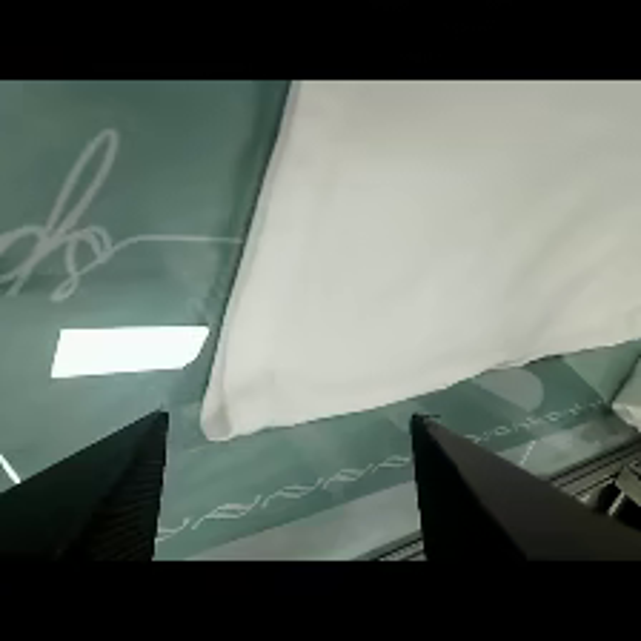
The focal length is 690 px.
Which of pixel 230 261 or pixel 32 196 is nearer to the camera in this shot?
pixel 32 196

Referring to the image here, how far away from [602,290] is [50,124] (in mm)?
336

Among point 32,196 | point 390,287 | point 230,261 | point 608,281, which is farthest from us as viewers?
point 608,281

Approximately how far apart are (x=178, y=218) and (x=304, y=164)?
0.04m

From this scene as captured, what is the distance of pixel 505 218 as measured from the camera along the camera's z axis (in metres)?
0.29

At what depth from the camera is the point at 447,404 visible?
0.35m

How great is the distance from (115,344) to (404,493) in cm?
21.9

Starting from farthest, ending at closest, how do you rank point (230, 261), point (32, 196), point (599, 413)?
1. point (599, 413)
2. point (230, 261)
3. point (32, 196)

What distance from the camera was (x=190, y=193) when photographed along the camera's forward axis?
184mm

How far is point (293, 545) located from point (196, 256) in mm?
172

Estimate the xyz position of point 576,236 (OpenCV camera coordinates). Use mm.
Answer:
(138, -47, 340)

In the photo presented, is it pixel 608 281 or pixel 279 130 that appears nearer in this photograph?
pixel 279 130

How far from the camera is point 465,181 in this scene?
25.9 centimetres

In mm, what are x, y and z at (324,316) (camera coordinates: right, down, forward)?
(9, -5, 247)

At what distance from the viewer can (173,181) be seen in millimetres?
179

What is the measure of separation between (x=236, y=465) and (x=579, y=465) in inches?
15.37

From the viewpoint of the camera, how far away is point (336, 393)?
0.28 meters

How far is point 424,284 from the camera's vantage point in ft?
0.91

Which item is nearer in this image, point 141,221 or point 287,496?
point 141,221

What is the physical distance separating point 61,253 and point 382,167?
0.11 metres

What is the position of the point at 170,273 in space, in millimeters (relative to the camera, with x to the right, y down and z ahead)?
(-36, -16, 193)

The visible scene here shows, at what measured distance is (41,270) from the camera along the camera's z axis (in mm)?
167

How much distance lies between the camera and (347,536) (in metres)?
0.35
